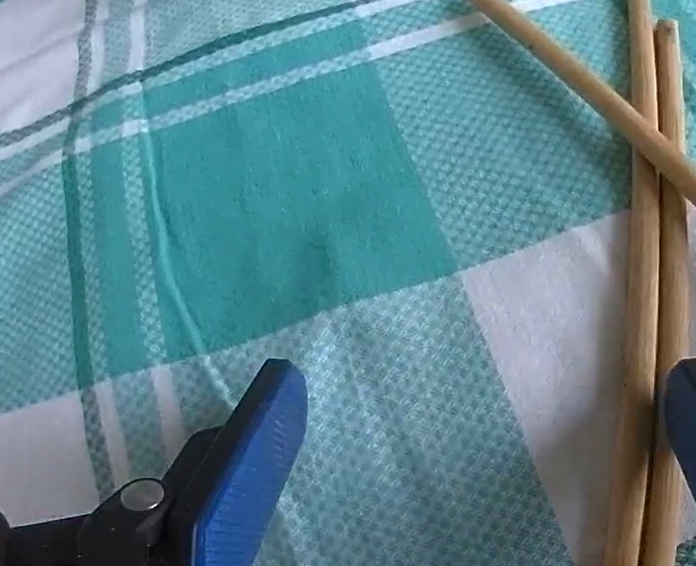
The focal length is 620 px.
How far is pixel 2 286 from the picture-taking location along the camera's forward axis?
16.7 centimetres

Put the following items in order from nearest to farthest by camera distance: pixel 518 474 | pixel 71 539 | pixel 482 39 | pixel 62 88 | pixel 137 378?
pixel 71 539 < pixel 518 474 < pixel 137 378 < pixel 482 39 < pixel 62 88

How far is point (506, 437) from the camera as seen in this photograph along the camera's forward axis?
12.4 cm

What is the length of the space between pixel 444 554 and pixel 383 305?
56 mm

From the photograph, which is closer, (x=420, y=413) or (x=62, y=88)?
(x=420, y=413)

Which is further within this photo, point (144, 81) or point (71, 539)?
point (144, 81)

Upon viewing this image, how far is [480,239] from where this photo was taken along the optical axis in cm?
14.3

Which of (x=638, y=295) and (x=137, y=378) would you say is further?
(x=137, y=378)

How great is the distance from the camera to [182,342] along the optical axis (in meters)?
0.15

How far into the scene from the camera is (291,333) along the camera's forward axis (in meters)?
0.14

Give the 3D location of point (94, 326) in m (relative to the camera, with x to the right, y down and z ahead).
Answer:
(-0.067, 0.013, 0.154)

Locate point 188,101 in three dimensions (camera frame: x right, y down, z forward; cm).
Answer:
(-5.0, -5.3, 17.9)

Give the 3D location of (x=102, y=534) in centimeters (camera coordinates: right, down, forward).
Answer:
(-3.5, 3.4, 7.5)

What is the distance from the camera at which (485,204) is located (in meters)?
0.15

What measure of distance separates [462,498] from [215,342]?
67 mm

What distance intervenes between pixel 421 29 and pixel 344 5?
1.12 inches

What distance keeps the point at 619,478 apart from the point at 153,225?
0.13m

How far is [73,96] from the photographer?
191 mm

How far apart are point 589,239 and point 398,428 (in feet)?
0.20

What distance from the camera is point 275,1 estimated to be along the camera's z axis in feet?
0.63

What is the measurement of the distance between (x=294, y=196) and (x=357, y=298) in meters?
0.03

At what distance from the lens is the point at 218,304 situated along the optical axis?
150mm

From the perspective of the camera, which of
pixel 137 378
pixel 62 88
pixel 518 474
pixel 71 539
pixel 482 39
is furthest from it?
pixel 62 88
